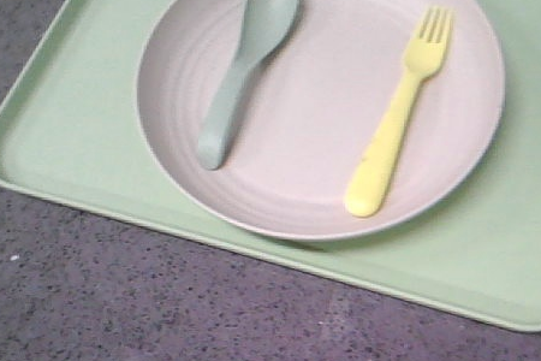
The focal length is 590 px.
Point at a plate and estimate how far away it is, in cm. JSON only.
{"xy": [319, 99], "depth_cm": 38.9}
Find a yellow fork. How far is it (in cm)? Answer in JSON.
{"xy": [426, 51], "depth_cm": 39.8}
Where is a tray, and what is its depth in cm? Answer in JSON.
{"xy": [500, 255], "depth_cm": 34.4}
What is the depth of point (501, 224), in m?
0.35
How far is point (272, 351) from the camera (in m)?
0.33
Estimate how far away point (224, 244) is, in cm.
34.2
